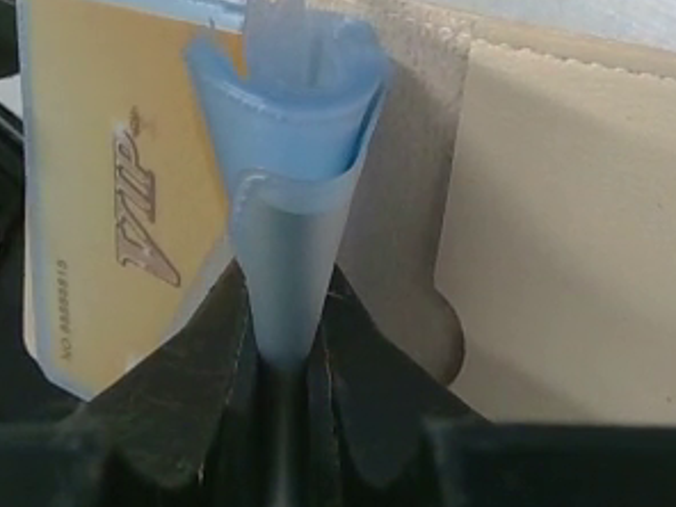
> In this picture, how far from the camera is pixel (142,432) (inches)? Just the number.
3.1
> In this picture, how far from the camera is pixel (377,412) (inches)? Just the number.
3.3
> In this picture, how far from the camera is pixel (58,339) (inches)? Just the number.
7.2
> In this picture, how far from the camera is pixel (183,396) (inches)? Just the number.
3.4
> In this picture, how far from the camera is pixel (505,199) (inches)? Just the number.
6.0
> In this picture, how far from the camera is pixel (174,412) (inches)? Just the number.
3.3
